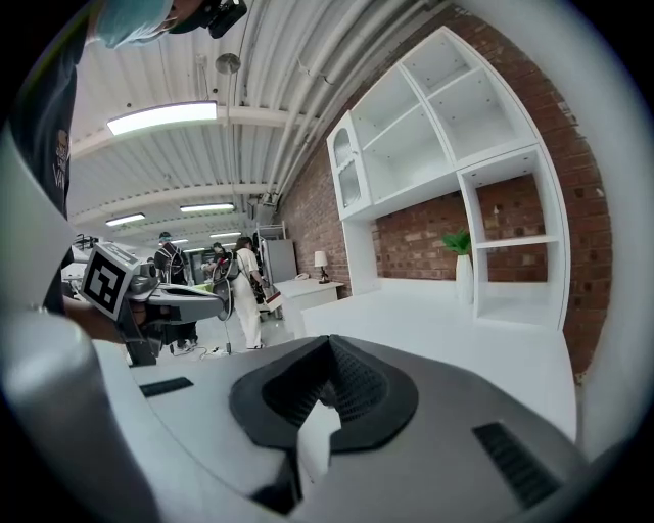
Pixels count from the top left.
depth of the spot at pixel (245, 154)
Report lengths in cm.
It's 218.6cm away.

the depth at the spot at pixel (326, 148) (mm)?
1632mm, roughly.

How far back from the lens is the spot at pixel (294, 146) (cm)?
That's 175.5cm.

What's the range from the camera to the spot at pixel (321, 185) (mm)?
I'd say 1871mm.

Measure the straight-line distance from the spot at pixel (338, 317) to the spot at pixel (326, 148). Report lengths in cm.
I get 188.2cm.

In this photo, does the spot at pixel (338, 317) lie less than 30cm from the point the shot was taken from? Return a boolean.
False

